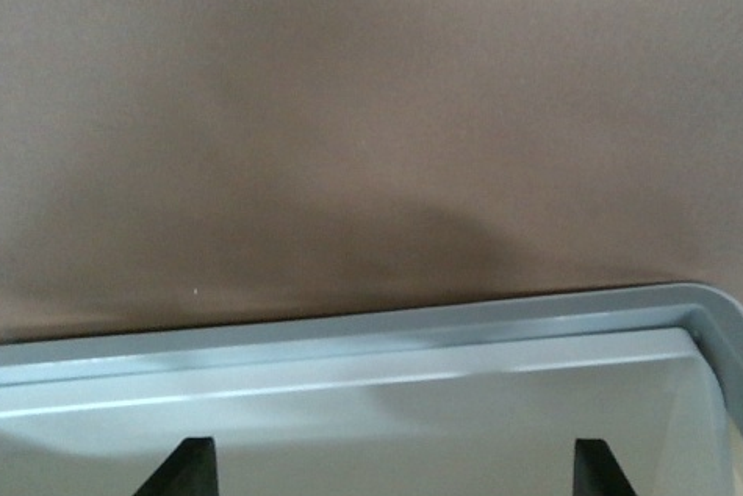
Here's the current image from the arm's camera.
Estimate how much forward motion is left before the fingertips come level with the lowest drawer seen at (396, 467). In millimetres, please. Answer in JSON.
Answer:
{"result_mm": 52}
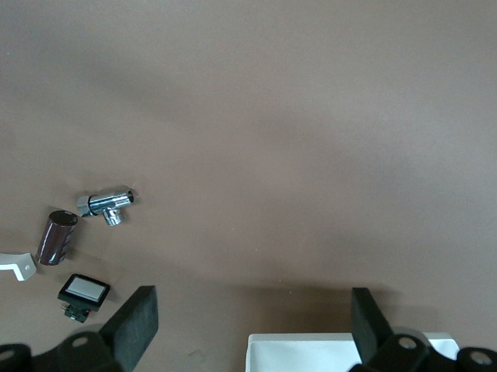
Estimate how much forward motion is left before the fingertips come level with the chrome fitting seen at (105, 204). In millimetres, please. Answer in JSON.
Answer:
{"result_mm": 210}
